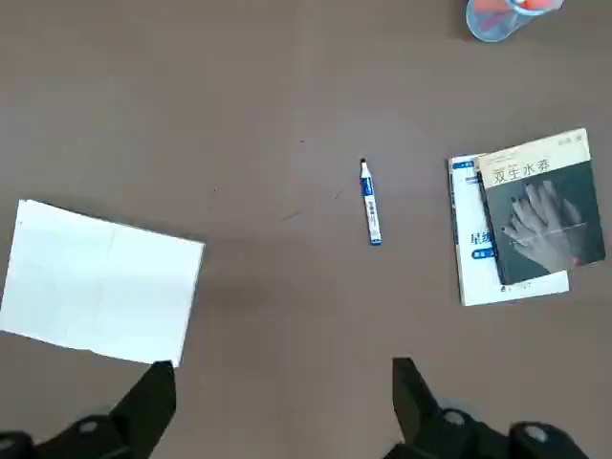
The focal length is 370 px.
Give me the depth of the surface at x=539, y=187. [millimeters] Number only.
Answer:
564
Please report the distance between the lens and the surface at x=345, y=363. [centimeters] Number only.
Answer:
61.0
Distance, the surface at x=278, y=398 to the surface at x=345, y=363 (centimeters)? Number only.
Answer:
12.5
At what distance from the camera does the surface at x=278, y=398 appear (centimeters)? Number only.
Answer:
61.3
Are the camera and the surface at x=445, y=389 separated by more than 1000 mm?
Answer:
no
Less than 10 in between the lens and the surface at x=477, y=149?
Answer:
no
